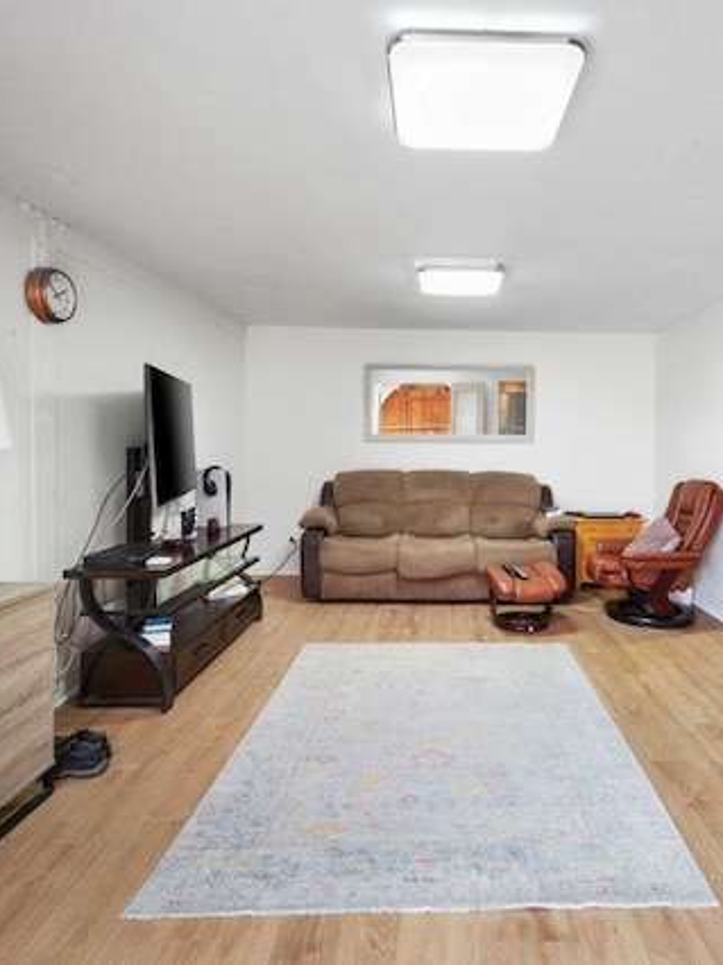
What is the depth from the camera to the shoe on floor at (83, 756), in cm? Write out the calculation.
Edges: (53, 754), (113, 754)
Actual size parallel to the image plane ≈ 22.4 cm
Size in pixels = 113 - 53 = 60 px
Focal length ≈ 600 px
Depth = focal length · actual size / size in pixels = 600 · 22.4 / 60 = 224.0 cm
